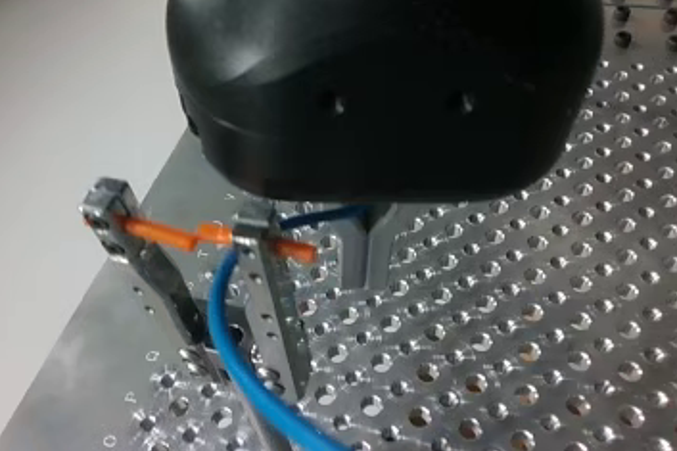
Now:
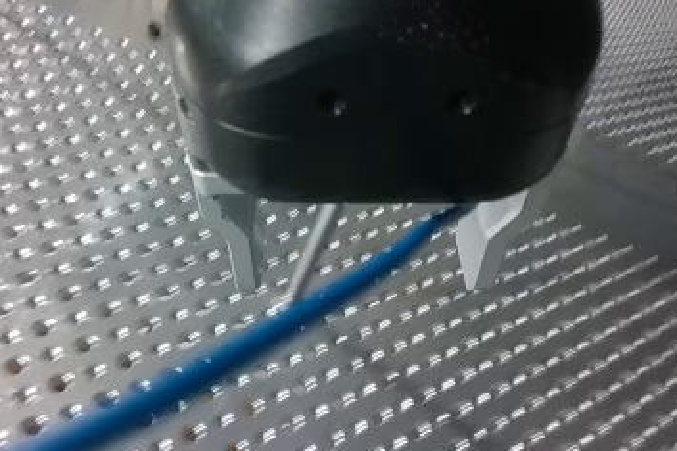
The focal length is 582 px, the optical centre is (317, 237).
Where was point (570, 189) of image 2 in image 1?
out of view
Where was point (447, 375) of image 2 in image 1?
out of view
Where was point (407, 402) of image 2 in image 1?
out of view
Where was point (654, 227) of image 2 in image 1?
out of view
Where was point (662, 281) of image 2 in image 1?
out of view
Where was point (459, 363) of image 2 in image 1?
out of view
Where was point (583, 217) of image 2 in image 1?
out of view
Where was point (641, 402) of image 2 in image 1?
out of view
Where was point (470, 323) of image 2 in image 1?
out of view
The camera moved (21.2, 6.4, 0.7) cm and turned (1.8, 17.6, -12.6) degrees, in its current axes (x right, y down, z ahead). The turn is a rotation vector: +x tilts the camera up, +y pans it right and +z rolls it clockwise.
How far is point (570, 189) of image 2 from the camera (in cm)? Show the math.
Same point in image 1: out of view, so can't triangulate
Depth ≈ 44.2 cm
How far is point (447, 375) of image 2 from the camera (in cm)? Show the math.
Same point in image 1: out of view, so can't triangulate
Depth ≈ 30.6 cm
